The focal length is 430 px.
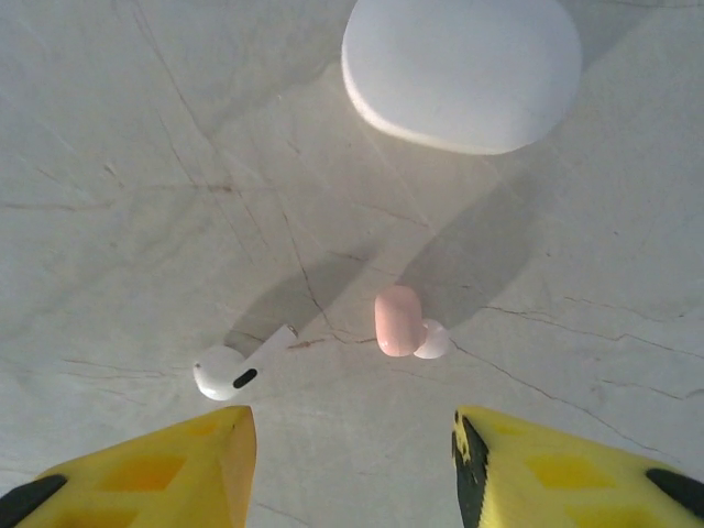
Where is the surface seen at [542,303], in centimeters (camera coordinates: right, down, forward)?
(6.4, 1.2, 14.1)

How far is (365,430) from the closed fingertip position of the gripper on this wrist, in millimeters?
56

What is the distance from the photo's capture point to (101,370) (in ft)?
0.448

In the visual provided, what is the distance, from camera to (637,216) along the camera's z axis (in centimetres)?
13.8

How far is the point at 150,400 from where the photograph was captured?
13.9 centimetres

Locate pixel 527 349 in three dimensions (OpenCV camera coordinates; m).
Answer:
(0.060, 0.028, 0.144)

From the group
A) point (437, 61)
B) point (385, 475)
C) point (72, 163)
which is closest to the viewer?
point (437, 61)

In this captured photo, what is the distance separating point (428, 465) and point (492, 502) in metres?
0.086

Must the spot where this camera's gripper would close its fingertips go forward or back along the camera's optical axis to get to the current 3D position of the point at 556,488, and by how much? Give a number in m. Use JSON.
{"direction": "back", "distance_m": 0.034}

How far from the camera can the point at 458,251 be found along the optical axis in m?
0.137

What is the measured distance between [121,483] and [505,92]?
4.41 inches

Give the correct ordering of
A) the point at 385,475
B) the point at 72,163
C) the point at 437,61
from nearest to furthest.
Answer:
1. the point at 437,61
2. the point at 72,163
3. the point at 385,475

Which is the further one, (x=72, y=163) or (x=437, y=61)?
(x=72, y=163)

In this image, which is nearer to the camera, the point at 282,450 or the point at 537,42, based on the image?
the point at 537,42

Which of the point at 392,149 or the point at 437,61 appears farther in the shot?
the point at 392,149

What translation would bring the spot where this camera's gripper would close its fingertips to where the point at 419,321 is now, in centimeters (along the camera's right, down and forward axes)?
(2.1, -1.8, 3.9)

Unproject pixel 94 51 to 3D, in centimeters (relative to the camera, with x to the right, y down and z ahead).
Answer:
(-7.1, -6.1, 12.1)

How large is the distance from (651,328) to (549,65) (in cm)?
9.8

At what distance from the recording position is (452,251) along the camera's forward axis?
137mm

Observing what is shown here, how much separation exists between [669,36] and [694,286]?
8.0 cm

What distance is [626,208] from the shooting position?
138 millimetres

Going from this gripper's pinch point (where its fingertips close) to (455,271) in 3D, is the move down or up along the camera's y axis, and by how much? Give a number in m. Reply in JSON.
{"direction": "up", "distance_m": 0.033}

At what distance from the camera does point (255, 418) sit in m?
0.142

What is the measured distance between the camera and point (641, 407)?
15.0 cm

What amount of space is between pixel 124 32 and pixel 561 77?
0.386 ft

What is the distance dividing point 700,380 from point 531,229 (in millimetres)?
84

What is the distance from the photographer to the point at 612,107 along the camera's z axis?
13.2 centimetres
